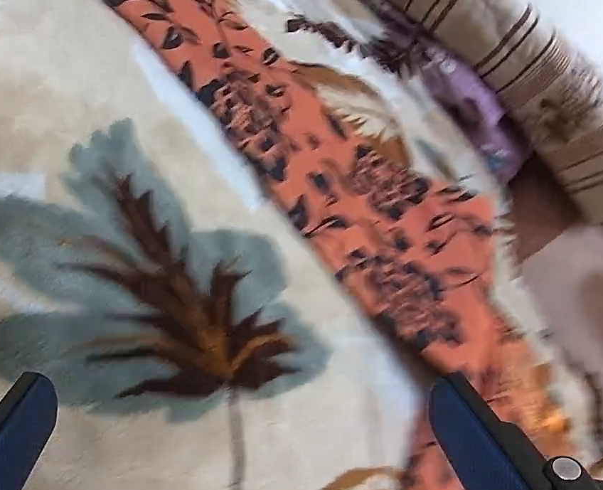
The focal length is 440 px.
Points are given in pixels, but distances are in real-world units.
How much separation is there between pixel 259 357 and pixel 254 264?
0.149ft

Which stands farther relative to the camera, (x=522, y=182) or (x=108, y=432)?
(x=522, y=182)

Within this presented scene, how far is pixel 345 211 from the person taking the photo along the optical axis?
0.29 m

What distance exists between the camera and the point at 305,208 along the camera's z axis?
0.25 m

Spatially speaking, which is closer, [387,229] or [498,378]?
[387,229]

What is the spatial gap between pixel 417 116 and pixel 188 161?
0.37 meters

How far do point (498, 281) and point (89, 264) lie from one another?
0.48m

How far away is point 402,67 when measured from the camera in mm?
505

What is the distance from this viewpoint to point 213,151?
0.726ft

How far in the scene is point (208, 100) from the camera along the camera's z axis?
234 mm

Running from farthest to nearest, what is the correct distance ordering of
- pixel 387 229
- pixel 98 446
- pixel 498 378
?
pixel 498 378 > pixel 387 229 > pixel 98 446

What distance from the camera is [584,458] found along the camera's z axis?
558mm

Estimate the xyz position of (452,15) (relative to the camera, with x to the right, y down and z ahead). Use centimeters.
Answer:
(17.8, -25.5, 42.4)

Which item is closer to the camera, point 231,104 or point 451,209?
point 231,104

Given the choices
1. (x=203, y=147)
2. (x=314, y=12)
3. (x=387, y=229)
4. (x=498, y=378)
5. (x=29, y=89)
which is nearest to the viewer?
(x=29, y=89)

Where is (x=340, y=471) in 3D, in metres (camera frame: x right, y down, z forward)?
(0.021, 0.107, 0.188)

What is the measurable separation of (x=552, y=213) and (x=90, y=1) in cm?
64.2

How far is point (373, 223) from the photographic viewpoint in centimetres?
30.2

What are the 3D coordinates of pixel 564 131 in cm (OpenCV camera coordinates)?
(31.9, -13.3, 44.3)

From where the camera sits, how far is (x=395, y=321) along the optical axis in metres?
0.25

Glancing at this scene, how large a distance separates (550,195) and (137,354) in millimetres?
641

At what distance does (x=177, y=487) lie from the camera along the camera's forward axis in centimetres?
12.8

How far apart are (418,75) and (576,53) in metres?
0.21
